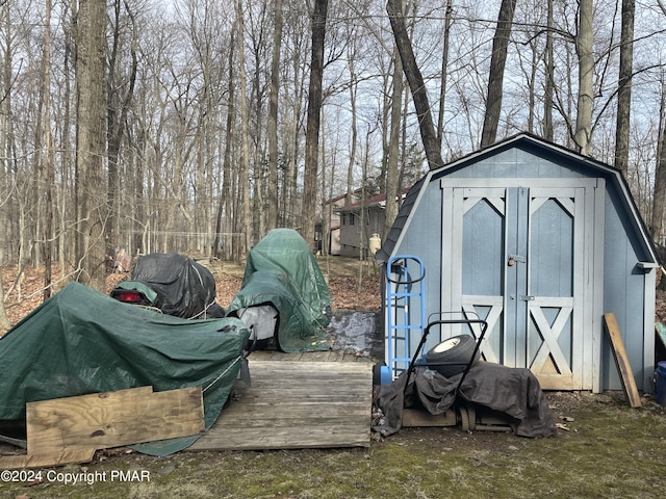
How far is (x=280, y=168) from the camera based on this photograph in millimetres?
27188

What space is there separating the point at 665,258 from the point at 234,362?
13984 mm

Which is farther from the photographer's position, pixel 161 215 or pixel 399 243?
pixel 161 215

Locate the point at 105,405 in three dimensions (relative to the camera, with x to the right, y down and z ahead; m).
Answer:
(-1.98, 1.36, 4.08)

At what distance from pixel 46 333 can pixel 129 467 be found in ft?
4.36

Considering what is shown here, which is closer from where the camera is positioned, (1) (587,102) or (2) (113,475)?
(2) (113,475)

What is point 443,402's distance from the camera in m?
4.58

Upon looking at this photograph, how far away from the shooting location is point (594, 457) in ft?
13.3

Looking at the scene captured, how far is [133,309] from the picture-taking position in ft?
16.0

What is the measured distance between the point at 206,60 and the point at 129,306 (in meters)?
23.8

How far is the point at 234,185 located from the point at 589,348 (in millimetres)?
28438

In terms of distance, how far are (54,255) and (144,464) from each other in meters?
24.4

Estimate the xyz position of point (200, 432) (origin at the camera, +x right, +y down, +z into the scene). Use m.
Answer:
(-1.25, 1.72, 4.40)

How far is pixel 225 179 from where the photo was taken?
27.9 m

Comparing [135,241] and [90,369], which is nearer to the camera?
[90,369]

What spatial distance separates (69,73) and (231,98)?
8359 millimetres

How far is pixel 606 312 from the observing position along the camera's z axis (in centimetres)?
571

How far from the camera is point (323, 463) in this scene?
12.9 feet

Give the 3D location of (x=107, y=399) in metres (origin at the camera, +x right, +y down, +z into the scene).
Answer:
(-1.97, 1.31, 4.09)

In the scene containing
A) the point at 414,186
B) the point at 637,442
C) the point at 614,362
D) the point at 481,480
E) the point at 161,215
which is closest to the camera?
the point at 481,480

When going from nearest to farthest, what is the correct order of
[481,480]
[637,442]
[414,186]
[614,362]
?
[481,480], [637,442], [614,362], [414,186]

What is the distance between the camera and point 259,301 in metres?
7.42

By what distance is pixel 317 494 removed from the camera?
3455mm
